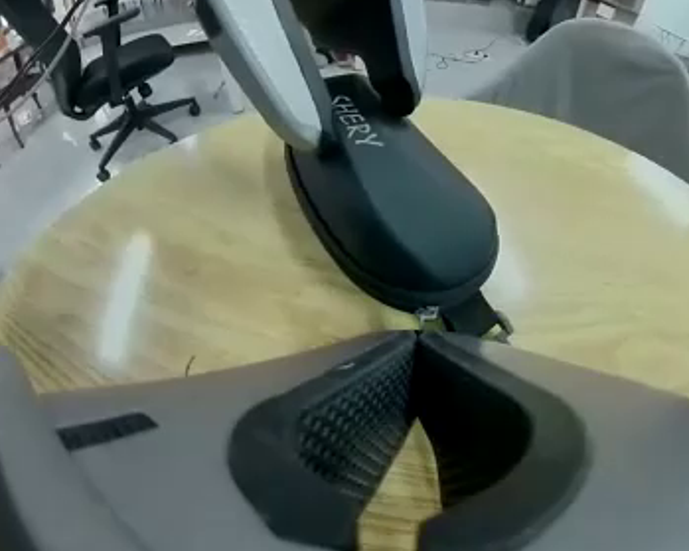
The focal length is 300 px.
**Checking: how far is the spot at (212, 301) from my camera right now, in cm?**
Roughly 15.0 cm from the viewpoint.

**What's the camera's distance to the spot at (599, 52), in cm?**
It's 26.5 cm away.

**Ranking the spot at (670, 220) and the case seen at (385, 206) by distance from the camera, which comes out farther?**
The spot at (670, 220) is farther.

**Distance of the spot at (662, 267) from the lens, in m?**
0.120 m.

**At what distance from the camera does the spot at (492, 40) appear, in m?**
That's 2.136 m.

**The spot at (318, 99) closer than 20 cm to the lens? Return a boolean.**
true

